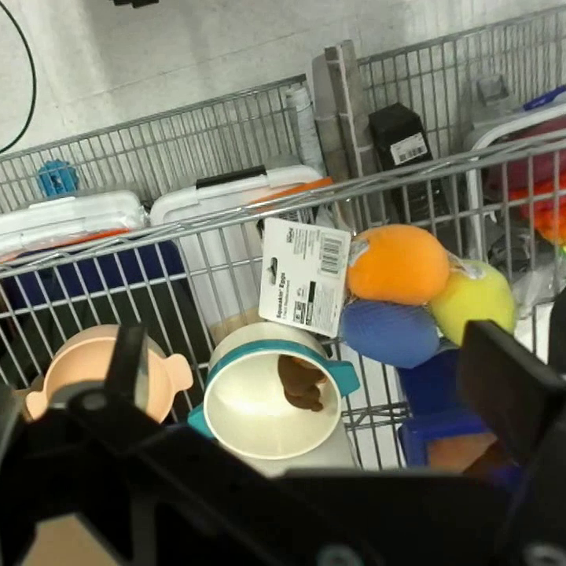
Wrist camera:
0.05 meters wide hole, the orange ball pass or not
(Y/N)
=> N
